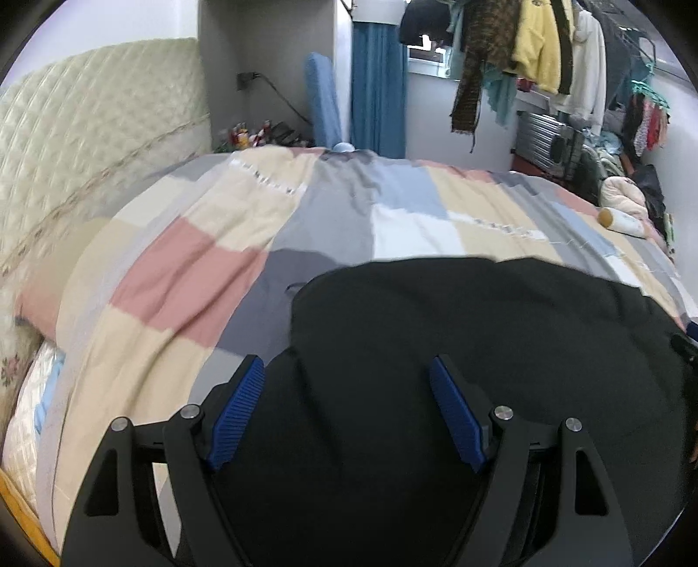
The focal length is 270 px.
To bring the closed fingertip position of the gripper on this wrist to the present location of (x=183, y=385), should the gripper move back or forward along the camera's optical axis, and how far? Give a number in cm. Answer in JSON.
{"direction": "forward", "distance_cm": 10.7}

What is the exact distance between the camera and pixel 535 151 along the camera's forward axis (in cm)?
142.3

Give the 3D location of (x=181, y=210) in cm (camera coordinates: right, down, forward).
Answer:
(-28.7, -13.4, 39.7)

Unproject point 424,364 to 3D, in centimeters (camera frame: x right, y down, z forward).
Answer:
(4.1, 4.0, 13.2)

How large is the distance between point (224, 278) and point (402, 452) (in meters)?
0.337

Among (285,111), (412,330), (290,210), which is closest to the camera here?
(412,330)

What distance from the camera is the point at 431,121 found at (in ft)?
5.632

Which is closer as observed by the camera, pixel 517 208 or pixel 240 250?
pixel 240 250

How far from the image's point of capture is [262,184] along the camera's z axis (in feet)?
1.710

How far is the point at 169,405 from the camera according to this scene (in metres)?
0.218

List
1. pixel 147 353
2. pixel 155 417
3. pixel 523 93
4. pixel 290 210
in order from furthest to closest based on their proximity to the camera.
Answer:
pixel 523 93 → pixel 290 210 → pixel 147 353 → pixel 155 417

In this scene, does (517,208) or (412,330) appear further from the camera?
(517,208)

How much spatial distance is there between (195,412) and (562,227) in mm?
765

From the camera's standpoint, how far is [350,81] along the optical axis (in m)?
1.285

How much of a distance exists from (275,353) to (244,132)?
1.123 meters

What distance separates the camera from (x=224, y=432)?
68 millimetres

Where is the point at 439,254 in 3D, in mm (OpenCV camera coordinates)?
(157, -53, 424)

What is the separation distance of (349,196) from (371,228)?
13.1 cm

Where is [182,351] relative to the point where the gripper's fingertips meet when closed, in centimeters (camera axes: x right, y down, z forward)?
(-18.7, 4.0, 13.3)

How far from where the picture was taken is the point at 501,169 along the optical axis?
6.185 feet

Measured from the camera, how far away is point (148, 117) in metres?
0.447

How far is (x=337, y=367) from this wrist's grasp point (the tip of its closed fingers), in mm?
7

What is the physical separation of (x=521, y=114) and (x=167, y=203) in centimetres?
236.7

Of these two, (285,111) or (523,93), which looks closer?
(285,111)

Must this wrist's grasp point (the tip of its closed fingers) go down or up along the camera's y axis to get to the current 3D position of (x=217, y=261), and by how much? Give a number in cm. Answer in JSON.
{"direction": "up", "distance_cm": 7.3}

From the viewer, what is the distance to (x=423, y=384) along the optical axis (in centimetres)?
12.1

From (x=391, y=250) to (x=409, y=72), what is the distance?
186.6cm
